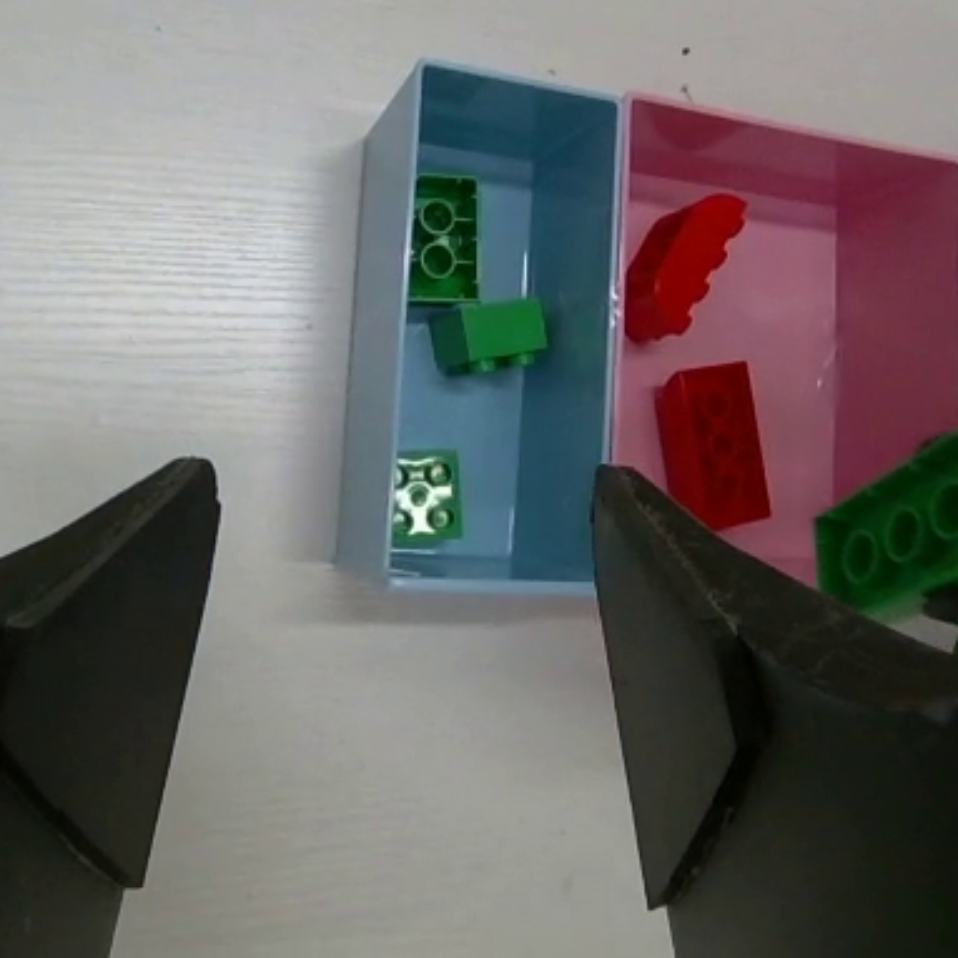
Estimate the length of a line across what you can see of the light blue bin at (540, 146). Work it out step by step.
Actual size ≈ 9.1 cm
Edge pixels: (354, 321), (612, 339)
Size in pixels = √((612 - 354)² + (339 - 321)²) = 259 px
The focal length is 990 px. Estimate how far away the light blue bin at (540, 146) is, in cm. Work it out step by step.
Depth = focal length × actual size / size in pixels = 990 × 9.1 / 259 = 34.8 cm
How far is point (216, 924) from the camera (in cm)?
33.9
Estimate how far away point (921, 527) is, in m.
0.214
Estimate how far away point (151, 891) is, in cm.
33.3
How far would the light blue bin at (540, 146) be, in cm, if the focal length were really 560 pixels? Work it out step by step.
Depth = focal length × actual size / size in pixels = 560 × 9.1 / 259 = 19.7 cm
